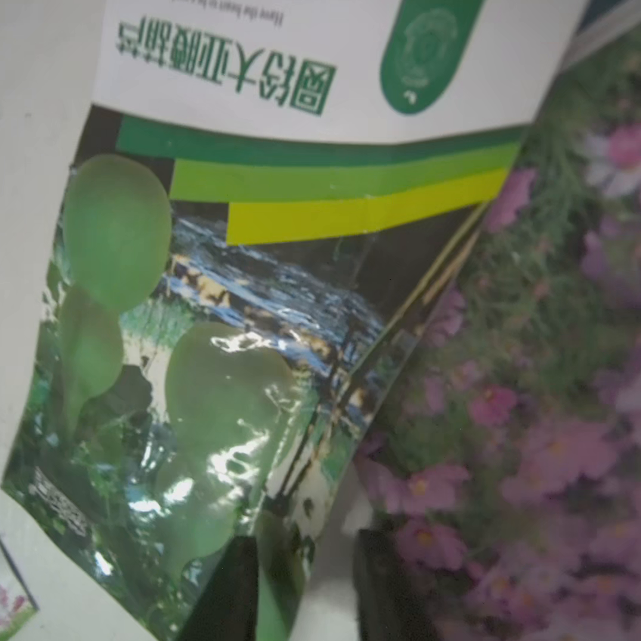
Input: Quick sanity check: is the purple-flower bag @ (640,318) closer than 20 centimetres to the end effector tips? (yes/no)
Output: Yes
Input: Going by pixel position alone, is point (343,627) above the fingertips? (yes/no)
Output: No.
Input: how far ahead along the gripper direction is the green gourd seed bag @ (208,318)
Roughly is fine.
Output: It's 3 centimetres.
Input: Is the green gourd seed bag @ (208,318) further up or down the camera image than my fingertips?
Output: In the camera image, the green gourd seed bag @ (208,318) appears further up.
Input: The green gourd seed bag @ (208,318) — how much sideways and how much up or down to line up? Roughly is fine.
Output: Just 2 centimetres left and 4 centimetres up.
